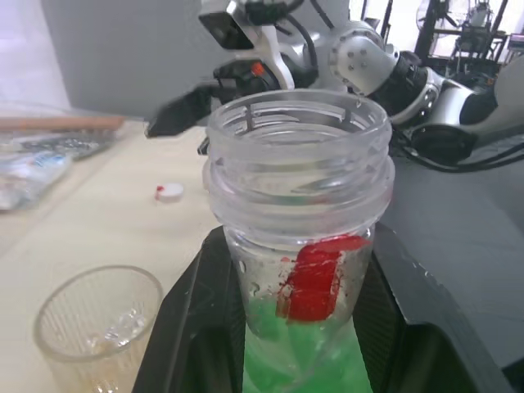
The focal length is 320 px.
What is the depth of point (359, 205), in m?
0.06
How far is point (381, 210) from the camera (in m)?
0.06
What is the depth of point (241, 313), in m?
0.07
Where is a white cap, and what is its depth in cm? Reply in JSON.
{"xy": [169, 191], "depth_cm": 43.6}
